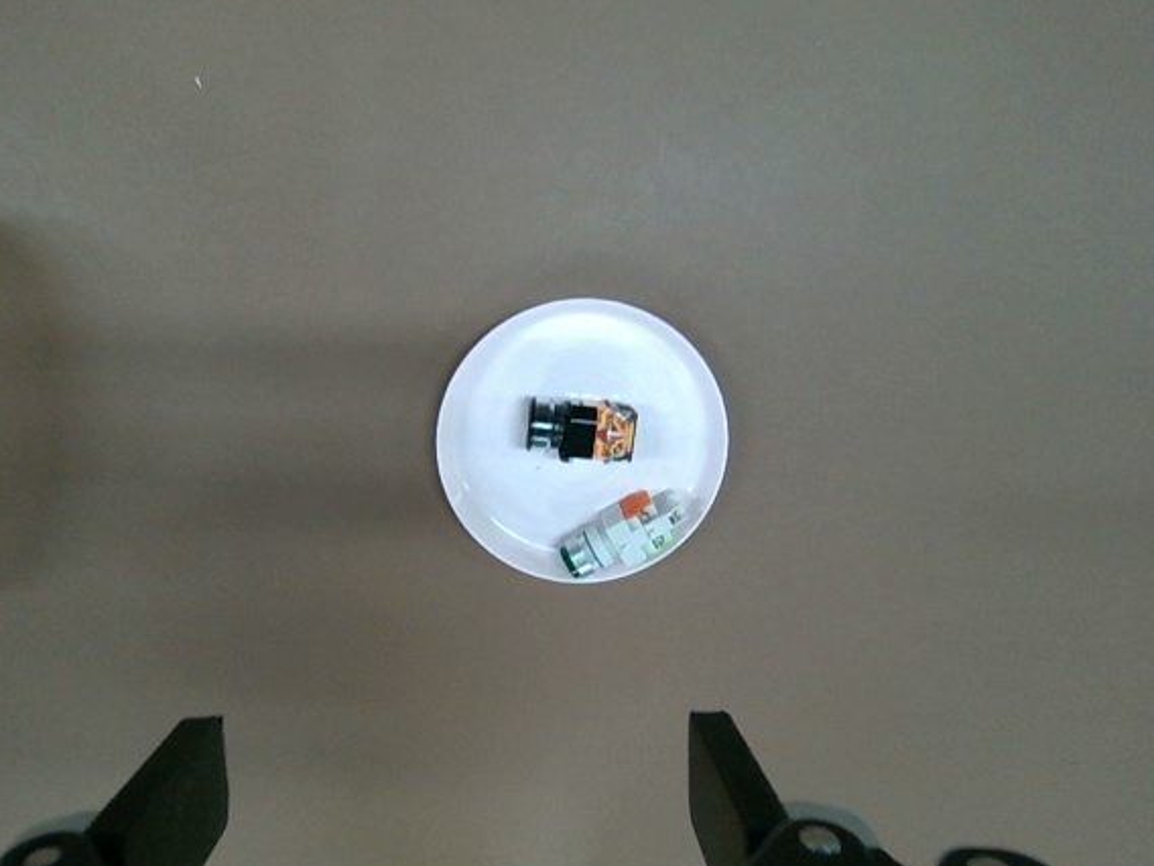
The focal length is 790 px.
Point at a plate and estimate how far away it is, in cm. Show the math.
Location: (519, 499)
Edge pixels: (437, 441), (726, 441)
Size in the image = 726 - 437 = 289 px
Actual size ~ 18.4 cm
Depth = focal length * actual size / size in the image = 790 * 18.4 / 289 = 50.3 cm
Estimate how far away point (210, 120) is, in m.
0.48
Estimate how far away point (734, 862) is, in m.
0.12
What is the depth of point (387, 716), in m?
0.56
